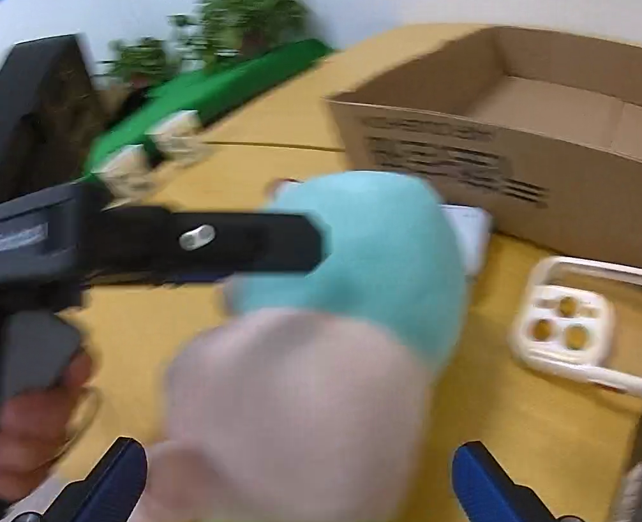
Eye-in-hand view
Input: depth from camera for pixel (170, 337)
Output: Approx. 11.6in
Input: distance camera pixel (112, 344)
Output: Approx. 12.5in
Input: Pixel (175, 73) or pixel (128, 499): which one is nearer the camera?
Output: Pixel (128, 499)
